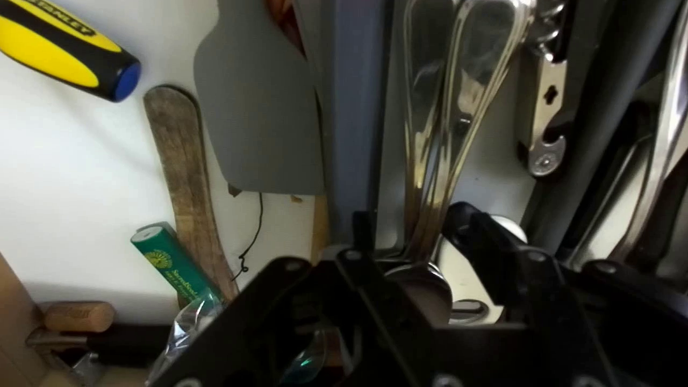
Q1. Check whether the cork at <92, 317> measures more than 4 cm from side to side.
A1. No

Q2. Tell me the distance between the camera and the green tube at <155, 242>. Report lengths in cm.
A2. 24.2

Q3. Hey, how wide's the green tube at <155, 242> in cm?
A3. 2.2

